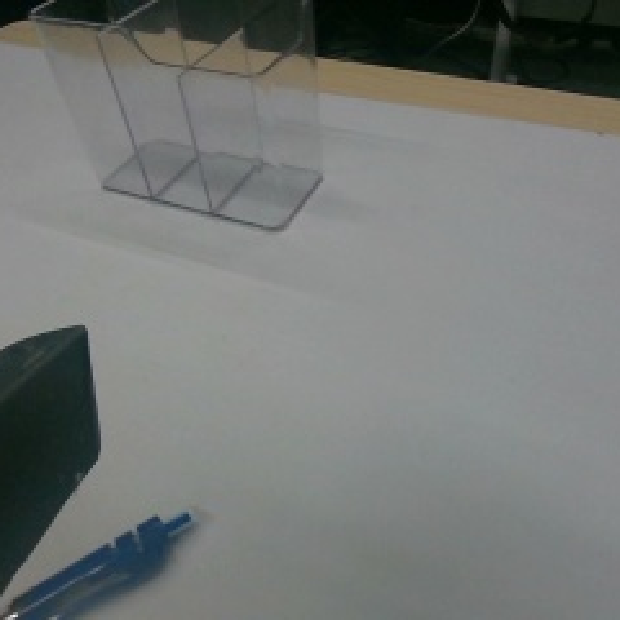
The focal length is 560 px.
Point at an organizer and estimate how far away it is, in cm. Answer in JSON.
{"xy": [184, 73], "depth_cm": 24.9}
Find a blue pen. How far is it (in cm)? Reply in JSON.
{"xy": [127, 561], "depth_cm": 18.5}
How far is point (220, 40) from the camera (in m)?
0.284
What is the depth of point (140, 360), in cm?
24.7
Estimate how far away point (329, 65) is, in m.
0.478
